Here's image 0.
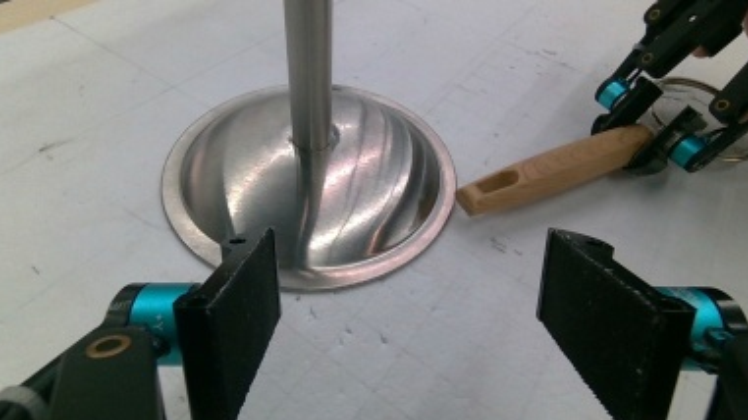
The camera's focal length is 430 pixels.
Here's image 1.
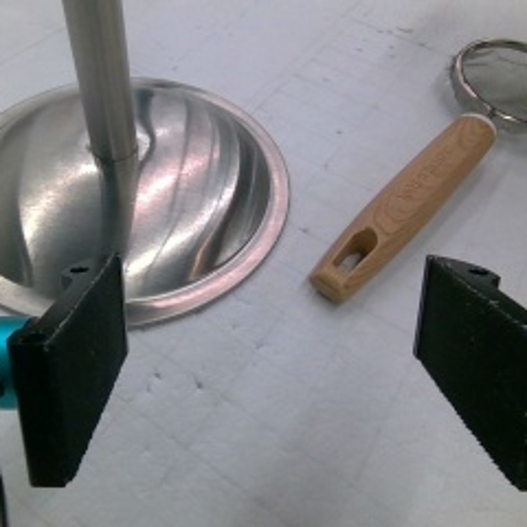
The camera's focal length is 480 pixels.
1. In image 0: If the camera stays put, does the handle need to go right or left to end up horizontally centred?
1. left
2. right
1. left
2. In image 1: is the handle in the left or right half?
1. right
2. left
1. right
